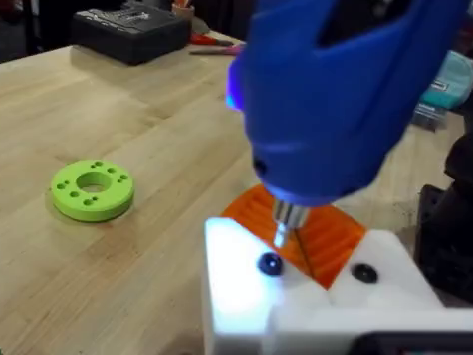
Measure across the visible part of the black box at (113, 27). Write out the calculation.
True size ~ 24.1 cm
Edges: (73, 15), (181, 47)
Apparent size = sqrt((181 - 73)**2 + (47 - 15)**2) = 113 px
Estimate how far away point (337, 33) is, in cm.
8.9
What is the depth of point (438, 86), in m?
0.699
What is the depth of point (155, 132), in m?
0.540
